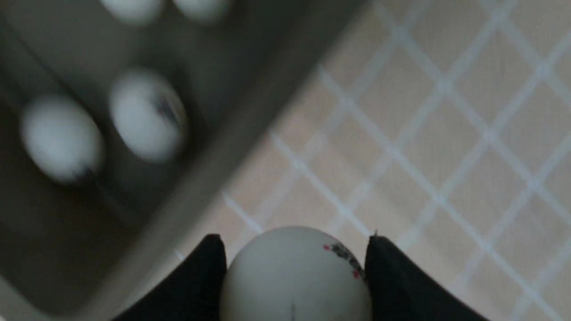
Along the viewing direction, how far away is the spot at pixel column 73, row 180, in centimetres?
24.0

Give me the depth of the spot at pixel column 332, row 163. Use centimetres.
25.2

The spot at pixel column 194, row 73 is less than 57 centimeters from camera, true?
Yes

